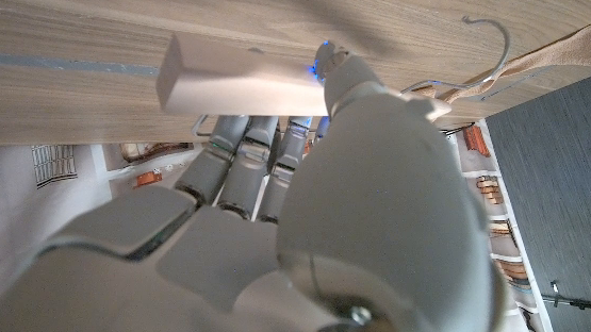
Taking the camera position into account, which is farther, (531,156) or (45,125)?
(531,156)

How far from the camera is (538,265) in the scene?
157.3 centimetres

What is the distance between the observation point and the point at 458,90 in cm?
51.4

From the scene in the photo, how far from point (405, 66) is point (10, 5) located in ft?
1.521

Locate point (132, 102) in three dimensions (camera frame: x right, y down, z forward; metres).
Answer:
(-0.246, -0.088, 0.353)

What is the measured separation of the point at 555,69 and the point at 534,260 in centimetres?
168.7

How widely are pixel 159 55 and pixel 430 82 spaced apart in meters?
0.453

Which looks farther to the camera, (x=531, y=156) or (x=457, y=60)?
(x=531, y=156)

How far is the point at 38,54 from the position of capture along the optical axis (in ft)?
0.796

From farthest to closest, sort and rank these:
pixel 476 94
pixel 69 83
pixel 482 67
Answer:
pixel 476 94, pixel 482 67, pixel 69 83

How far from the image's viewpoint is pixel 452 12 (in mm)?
293

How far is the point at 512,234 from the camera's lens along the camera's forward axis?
87.4cm

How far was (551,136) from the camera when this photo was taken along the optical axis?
148.3 centimetres

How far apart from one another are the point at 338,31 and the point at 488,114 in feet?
2.368

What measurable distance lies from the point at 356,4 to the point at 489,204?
0.960m

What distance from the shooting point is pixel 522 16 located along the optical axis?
325mm

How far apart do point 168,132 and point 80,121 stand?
5.21 inches

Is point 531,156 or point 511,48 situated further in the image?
point 531,156

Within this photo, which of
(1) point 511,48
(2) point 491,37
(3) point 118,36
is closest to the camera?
(3) point 118,36

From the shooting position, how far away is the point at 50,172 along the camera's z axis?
439 mm

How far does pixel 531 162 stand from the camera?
1568 mm

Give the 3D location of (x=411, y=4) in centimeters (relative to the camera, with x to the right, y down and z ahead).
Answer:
(13.1, -16.8, 27.0)

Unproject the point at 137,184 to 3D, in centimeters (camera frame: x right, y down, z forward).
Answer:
(-33.3, 3.7, 49.2)
